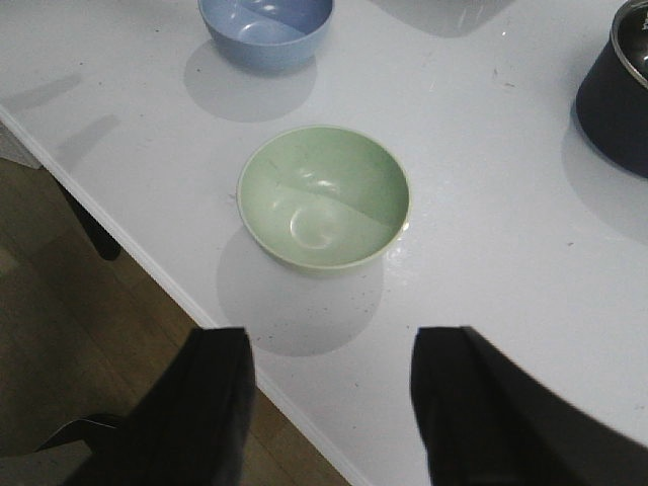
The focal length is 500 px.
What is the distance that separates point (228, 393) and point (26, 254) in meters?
1.306

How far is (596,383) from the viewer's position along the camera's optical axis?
14.82 inches

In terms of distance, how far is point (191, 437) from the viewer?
0.079m

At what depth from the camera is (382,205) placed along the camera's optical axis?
40.4cm

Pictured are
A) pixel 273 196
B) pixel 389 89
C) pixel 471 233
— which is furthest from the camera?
pixel 389 89

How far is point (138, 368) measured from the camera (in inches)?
42.65

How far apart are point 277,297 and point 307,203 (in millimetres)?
83

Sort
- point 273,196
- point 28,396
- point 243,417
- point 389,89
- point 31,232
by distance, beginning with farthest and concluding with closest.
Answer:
1. point 31,232
2. point 28,396
3. point 389,89
4. point 273,196
5. point 243,417

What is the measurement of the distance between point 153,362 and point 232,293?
78.8 centimetres

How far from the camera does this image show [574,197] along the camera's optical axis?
0.462 meters

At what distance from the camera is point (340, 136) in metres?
0.408

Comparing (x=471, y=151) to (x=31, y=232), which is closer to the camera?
(x=471, y=151)

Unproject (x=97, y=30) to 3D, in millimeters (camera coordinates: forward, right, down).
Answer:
(540, -240, -215)

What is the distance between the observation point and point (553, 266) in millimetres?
425

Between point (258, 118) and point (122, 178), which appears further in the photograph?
point (258, 118)

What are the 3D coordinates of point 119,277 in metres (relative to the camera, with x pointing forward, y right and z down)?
(1.182, -0.473, 0.110)

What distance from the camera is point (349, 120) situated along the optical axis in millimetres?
495

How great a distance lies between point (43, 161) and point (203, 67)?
180 millimetres

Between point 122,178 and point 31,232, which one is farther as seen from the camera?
point 31,232

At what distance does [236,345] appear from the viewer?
0.104 metres

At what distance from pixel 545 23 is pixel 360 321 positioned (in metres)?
0.435

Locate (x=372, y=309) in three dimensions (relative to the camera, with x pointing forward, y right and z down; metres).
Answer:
(0.396, 0.041, 0.062)
